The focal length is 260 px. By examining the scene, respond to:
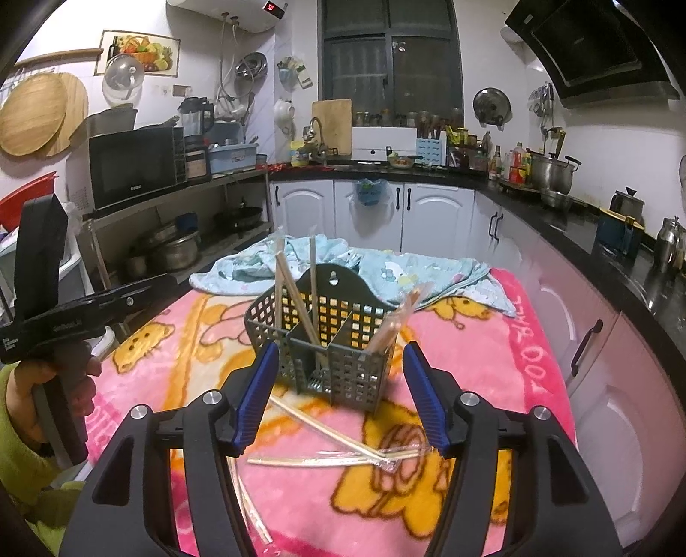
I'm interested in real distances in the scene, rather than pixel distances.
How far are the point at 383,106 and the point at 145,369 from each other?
2168mm

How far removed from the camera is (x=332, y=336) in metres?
0.357

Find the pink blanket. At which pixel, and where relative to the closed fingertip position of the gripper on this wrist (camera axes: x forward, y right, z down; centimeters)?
(493, 356), offset (23.7, 24.9, 8.6)

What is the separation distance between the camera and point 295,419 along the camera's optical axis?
29.3 centimetres

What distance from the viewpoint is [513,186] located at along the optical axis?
33.28 inches

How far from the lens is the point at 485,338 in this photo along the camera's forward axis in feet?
1.336

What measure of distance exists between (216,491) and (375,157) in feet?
6.772

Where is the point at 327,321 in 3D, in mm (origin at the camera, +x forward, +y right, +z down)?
(347, -17, 54)

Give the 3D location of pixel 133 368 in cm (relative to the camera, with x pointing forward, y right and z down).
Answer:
(34.1, -36.7, 15.4)

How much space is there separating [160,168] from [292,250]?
67.8 centimetres

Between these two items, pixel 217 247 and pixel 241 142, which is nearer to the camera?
pixel 217 247

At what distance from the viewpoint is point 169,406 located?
28.8cm

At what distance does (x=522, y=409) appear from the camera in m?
0.265

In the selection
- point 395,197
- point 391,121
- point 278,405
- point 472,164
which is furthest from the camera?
point 391,121

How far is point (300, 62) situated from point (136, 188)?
1688 mm

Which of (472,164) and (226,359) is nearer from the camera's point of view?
(226,359)

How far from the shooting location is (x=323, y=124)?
1.765 metres

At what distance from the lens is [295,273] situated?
60.8cm
